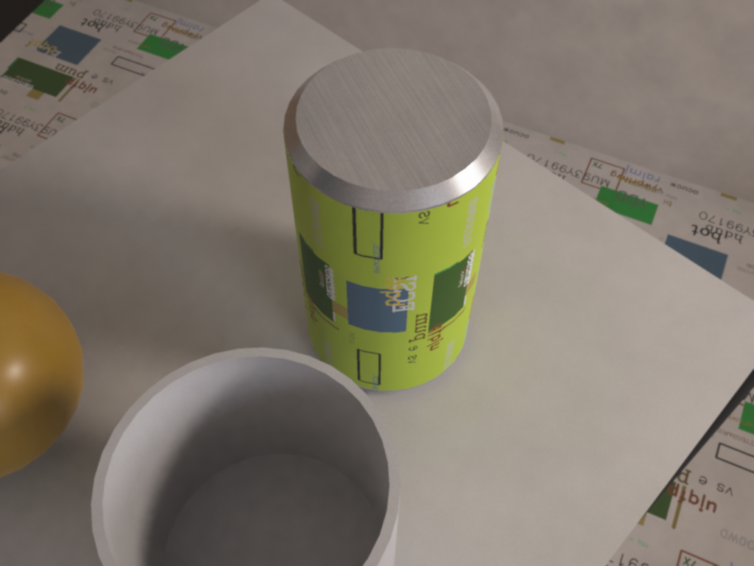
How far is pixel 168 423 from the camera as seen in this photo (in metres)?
0.260

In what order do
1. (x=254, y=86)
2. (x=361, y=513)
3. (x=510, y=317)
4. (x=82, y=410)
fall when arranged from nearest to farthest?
(x=361, y=513) → (x=82, y=410) → (x=510, y=317) → (x=254, y=86)

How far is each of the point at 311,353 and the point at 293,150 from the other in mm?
119

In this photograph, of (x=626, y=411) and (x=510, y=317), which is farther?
(x=510, y=317)

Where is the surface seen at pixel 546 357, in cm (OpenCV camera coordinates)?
(6.9, 3.0, 34.2)

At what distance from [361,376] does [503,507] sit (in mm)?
71

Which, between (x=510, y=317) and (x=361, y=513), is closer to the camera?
(x=361, y=513)

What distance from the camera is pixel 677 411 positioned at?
329 mm

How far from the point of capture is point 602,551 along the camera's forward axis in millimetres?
299

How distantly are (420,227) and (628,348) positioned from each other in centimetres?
14.4

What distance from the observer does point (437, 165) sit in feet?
0.779

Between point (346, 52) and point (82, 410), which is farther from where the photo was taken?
point (346, 52)

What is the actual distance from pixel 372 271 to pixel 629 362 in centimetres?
13.7

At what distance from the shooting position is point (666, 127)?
1.003m

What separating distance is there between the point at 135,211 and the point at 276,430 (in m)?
0.142

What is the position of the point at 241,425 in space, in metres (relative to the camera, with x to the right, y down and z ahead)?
(-0.047, 0.049, 0.289)

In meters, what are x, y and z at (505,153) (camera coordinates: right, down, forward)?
(0.062, -0.062, 0.402)

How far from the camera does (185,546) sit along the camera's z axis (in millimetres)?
295

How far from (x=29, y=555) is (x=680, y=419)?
0.812ft

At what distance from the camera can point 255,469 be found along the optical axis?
0.311 m

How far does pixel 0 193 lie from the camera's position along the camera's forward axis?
38.8 centimetres

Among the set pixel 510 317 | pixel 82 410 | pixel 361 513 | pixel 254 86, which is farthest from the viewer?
pixel 254 86

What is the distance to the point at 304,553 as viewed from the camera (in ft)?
0.965
